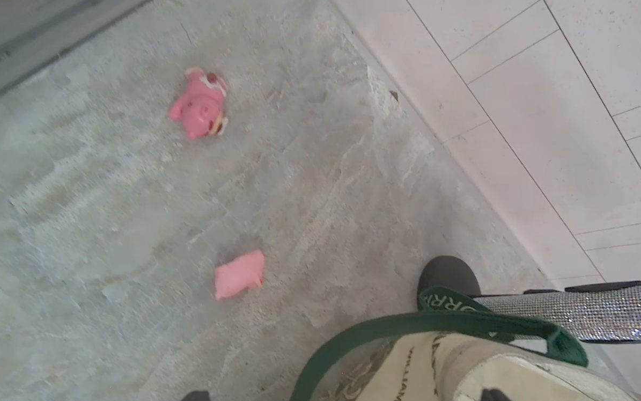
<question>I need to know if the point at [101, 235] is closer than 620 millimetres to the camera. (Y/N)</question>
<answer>Y</answer>
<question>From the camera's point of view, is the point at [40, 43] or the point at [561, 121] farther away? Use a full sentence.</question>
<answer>Between the point at [561, 121] and the point at [40, 43], the more distant from the lens is the point at [561, 121].</answer>
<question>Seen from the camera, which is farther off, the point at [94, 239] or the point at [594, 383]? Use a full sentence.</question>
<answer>Of the two, the point at [94, 239] and the point at [594, 383], the farther is the point at [94, 239].</answer>
